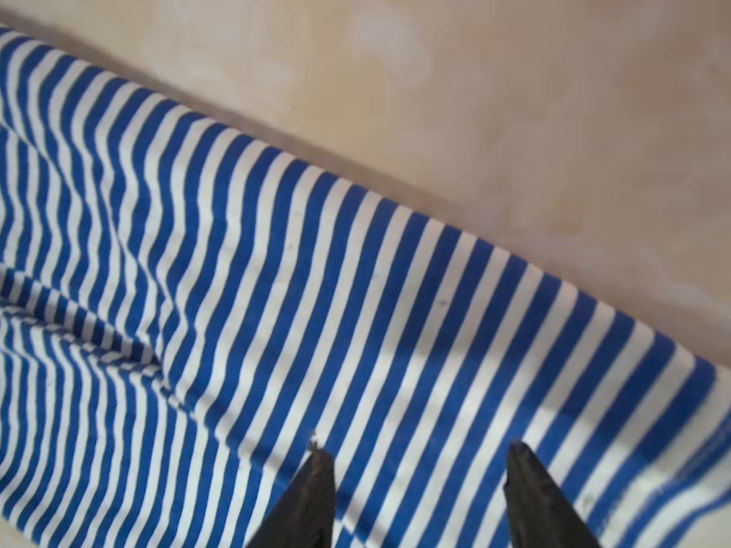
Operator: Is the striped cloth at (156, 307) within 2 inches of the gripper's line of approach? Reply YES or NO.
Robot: NO
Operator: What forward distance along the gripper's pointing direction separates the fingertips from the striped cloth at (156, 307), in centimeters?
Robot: Roughly 5.7 centimeters ahead of the tips.
